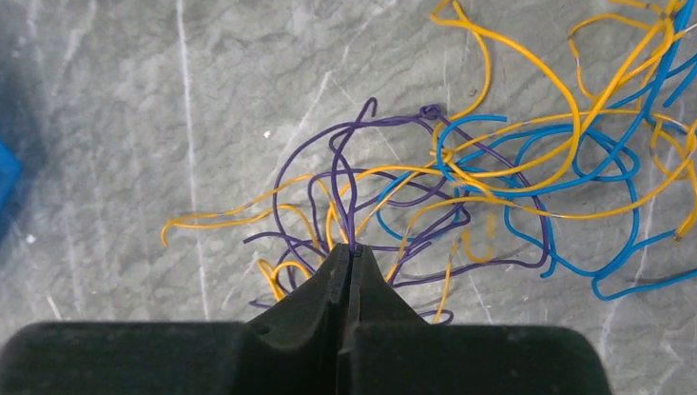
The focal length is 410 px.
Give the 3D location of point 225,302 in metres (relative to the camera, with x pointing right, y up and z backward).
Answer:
(-0.073, -0.063, -0.249)

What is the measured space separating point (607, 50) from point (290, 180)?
156 millimetres

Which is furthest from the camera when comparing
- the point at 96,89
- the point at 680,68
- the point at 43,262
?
the point at 43,262

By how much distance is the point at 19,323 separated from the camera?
1.039ft

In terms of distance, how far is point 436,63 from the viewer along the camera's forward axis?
0.606ft

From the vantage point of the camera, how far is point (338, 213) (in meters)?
0.21

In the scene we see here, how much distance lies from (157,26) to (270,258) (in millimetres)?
141

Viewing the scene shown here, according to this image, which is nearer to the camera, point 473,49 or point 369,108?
point 473,49

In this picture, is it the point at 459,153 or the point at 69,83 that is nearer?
the point at 459,153

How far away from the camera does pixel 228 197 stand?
0.770 feet

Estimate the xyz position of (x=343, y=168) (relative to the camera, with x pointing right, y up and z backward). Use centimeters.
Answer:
(-0.2, 1.4, -20.9)

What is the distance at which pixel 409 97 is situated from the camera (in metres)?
0.19

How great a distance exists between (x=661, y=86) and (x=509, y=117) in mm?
58

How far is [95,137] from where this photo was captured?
25.8cm

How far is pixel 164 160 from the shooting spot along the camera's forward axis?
24.4cm

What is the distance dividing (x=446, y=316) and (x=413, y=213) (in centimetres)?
5.5

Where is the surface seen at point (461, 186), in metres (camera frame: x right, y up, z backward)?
(0.053, 0.005, -0.189)

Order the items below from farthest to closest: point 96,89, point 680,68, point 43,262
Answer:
point 43,262, point 96,89, point 680,68

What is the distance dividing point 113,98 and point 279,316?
0.22m

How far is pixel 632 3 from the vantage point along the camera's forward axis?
6.15 inches

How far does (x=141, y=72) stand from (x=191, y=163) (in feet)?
0.19

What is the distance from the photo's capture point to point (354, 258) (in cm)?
12.6
